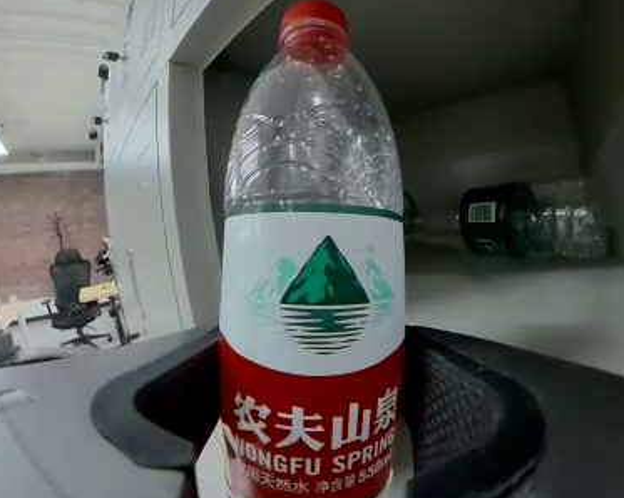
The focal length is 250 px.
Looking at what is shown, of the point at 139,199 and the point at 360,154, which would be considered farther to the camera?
the point at 139,199

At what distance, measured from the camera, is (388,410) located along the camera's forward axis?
0.237 ft

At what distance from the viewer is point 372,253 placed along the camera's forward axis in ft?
0.221

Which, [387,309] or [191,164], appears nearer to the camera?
[387,309]

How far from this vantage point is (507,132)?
0.292m

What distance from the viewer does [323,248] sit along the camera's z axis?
0.206 feet

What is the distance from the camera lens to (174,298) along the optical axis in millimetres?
187

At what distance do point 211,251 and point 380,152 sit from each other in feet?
0.449

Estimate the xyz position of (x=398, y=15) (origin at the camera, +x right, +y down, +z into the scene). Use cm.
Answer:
(6.8, -17.4, 13.5)

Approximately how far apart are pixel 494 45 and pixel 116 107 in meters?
0.555

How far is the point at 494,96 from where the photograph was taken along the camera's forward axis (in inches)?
11.26

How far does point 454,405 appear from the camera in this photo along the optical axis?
0.059 meters

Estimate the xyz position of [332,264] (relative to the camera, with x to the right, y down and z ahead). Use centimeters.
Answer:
(0.5, 0.4, 6.3)

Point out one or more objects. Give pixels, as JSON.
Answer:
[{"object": "office chair", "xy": [79, 278]}]

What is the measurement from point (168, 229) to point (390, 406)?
17.0 centimetres

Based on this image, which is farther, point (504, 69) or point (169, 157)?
point (504, 69)

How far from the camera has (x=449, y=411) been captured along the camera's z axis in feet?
0.200

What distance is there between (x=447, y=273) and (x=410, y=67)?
29.6 cm
